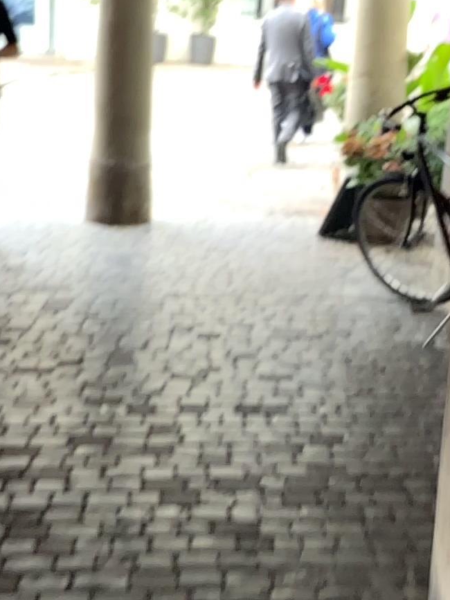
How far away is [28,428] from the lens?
364 cm

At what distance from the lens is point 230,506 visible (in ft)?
10.4

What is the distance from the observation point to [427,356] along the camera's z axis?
4.56 m

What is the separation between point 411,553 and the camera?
2919mm

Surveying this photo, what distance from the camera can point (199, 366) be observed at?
434 cm

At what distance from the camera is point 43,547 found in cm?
286

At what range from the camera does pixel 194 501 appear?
319 cm

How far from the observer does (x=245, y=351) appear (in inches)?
178
